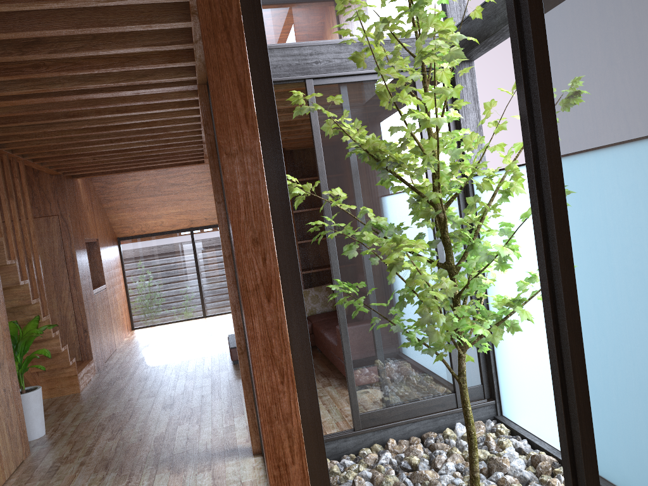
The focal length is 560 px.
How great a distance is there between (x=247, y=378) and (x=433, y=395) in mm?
1251

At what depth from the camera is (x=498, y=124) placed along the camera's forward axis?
8.45 feet

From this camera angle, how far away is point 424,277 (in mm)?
2171

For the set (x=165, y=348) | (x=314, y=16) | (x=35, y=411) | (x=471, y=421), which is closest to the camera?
(x=471, y=421)

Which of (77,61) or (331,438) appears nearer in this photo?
(77,61)

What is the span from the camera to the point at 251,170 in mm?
1378

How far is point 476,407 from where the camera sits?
379 centimetres

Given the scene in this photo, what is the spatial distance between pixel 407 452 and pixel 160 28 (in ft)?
8.89

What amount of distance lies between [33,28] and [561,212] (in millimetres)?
2106

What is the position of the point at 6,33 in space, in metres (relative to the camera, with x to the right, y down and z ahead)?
(-1.30, -0.84, 2.22)

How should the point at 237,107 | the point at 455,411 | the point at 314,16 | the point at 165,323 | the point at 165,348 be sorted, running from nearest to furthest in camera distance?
1. the point at 237,107
2. the point at 314,16
3. the point at 455,411
4. the point at 165,348
5. the point at 165,323

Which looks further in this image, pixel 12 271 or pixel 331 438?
pixel 12 271

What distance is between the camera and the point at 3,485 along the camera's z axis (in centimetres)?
356

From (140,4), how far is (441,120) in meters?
1.33

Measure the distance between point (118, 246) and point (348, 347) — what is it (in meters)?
6.77

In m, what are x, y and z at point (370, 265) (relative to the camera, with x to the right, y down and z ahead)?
(0.24, 0.12, 3.64)

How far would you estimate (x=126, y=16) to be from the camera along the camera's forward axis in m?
2.32

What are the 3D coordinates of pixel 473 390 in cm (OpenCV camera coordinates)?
(97, 99, 386)

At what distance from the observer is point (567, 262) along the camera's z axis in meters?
1.59

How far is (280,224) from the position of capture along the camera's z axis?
1.45 m

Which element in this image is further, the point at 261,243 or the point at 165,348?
the point at 165,348

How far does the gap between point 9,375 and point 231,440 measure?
164 cm

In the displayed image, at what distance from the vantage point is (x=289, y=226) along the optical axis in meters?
1.46
